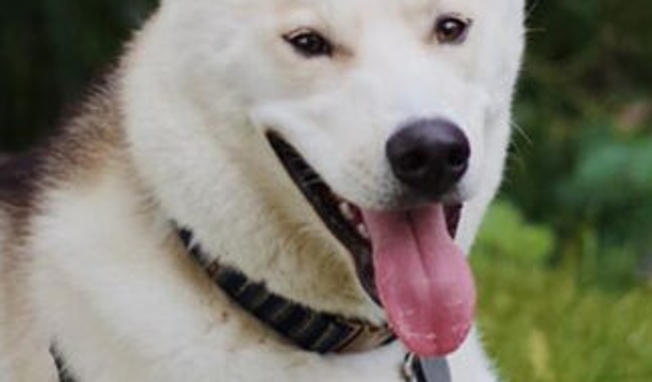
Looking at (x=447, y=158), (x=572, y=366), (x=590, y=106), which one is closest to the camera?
(x=447, y=158)

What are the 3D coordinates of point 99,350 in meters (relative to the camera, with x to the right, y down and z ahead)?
(-0.39, 0.27, 3.04)

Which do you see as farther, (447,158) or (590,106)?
(590,106)

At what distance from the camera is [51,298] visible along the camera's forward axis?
3150 mm

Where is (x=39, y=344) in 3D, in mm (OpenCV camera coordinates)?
(-512, 274, 3183)

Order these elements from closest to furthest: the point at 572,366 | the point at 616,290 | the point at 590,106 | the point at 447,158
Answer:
the point at 447,158 → the point at 572,366 → the point at 616,290 → the point at 590,106

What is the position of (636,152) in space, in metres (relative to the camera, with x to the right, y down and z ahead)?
(1.01, -0.12, 5.86)

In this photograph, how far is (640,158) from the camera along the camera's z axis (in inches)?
229

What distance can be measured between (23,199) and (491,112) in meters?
0.93

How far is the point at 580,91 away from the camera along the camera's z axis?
7.16m

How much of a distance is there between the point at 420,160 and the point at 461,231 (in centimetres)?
39

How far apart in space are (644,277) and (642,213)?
25 cm

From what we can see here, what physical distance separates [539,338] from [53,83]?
1.94 metres

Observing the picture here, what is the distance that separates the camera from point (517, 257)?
5650 millimetres

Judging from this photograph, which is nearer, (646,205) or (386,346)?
(386,346)

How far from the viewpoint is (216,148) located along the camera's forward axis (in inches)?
116

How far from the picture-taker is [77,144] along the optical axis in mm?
3283

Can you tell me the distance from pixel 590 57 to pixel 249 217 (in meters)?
4.24

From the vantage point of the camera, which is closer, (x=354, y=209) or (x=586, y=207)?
(x=354, y=209)

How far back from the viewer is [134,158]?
3073mm

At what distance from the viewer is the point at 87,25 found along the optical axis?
5.36 meters

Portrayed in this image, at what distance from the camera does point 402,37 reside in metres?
2.86

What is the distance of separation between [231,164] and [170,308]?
27cm
